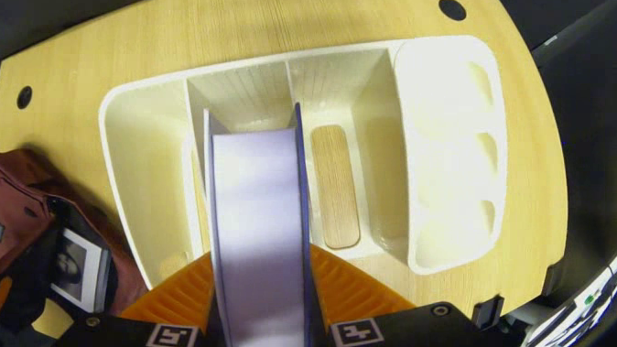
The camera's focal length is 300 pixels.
1. What's the z-distance of the point at 485,105 from the camera? (Unit: meters) Number only.
0.215
2. What's the depth to the point at 177,243? (Unit: meters) Number only.
0.328
3. How far is the point at 492,240 from the point at 92,75? (Unit: meters) Number only.
0.619
4. Distance from camera: which is greater, the point at 92,75 or the point at 357,59?
point at 92,75
5. Could you work out the distance between the point at 357,59 and the point at 485,105? (Unit: meters) Number only.
0.122
